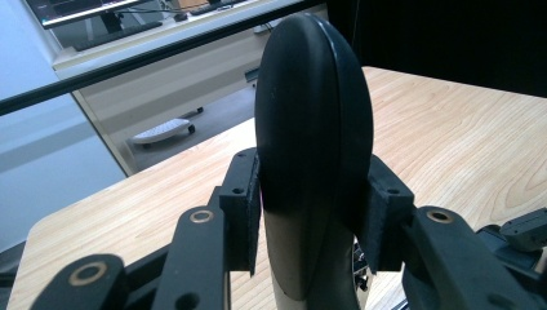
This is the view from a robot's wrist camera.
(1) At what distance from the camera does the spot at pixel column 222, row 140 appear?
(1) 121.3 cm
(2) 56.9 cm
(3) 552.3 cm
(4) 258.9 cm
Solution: 2
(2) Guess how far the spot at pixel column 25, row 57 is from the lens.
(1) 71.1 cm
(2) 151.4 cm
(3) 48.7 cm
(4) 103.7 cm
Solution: 4
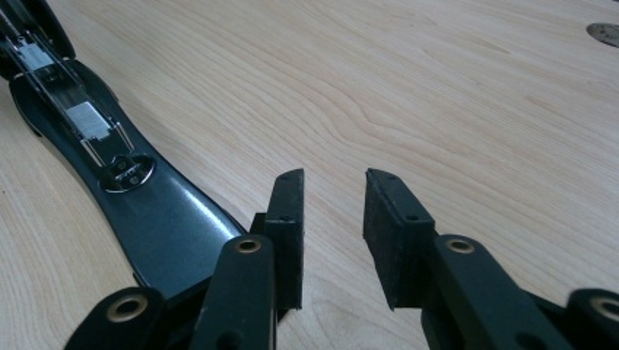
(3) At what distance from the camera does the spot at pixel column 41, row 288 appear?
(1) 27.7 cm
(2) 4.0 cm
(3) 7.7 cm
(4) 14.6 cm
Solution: 4
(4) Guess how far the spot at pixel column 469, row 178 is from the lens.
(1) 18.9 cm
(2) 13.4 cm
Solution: 1
